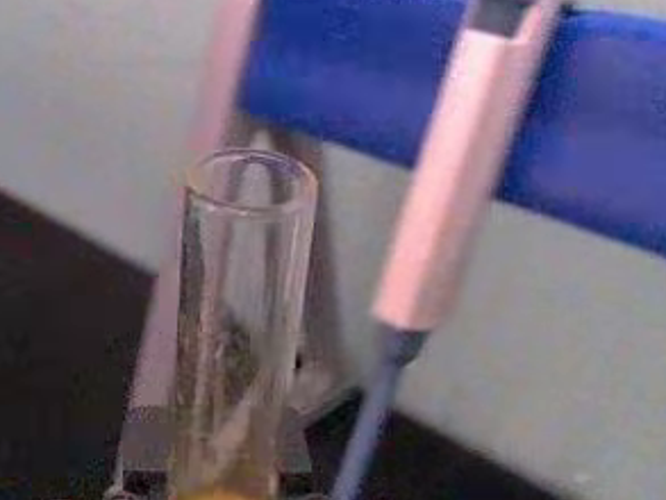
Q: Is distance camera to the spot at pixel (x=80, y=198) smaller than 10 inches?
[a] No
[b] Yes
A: [a]
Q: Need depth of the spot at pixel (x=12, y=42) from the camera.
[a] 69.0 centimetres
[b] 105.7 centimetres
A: [a]
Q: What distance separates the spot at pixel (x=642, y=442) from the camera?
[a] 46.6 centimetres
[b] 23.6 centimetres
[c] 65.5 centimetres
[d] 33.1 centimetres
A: [a]
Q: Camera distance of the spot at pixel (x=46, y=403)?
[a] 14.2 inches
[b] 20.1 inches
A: [b]
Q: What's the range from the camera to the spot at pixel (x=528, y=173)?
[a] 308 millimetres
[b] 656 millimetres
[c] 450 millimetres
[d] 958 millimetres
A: [a]
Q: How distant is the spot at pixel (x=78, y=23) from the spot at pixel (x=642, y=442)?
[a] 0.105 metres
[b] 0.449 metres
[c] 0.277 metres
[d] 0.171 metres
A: [b]
